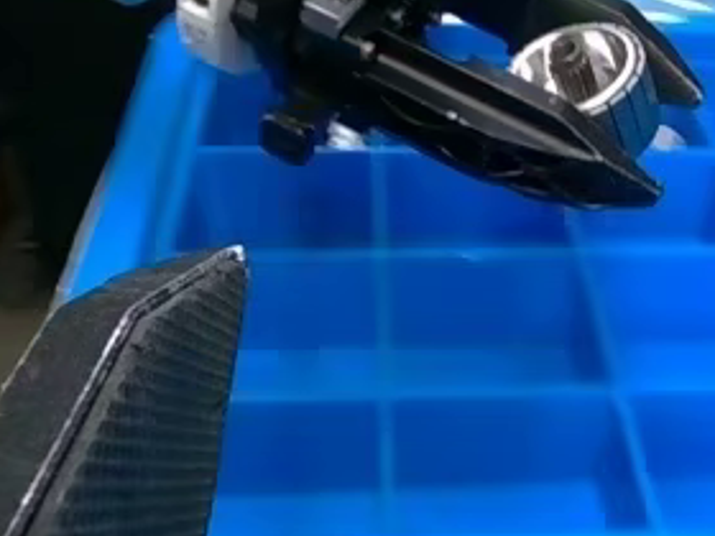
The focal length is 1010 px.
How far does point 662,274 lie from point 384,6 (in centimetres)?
10.8

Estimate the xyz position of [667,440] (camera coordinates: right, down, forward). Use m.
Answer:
(0.075, 0.042, 0.240)

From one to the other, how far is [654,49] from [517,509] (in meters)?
0.131

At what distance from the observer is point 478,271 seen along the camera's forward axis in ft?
0.877

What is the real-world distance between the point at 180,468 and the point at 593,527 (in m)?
0.178

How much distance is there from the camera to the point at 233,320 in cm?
10.4

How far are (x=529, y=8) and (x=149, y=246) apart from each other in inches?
4.76

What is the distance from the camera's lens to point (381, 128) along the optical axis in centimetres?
24.4

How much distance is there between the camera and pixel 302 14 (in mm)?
223

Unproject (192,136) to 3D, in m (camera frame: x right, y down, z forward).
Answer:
(-0.047, -0.038, 0.295)

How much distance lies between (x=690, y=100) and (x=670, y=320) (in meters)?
0.064

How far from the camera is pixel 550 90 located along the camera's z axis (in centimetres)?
24.2

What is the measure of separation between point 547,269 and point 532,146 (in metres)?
0.051

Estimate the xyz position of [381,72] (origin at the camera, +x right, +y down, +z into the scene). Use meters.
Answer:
(0.005, -0.045, 0.229)

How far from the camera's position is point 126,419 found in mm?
75

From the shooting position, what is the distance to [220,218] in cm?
30.5

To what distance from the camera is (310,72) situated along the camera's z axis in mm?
235

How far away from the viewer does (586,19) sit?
270mm
